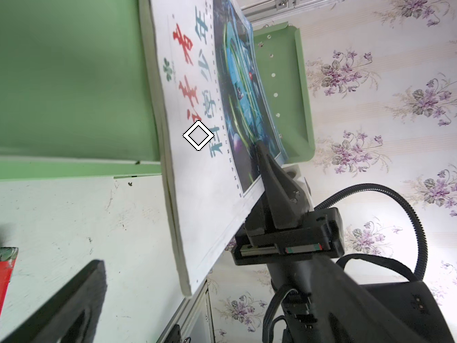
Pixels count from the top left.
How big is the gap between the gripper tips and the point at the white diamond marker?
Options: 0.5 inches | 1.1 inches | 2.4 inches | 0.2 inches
2.4 inches
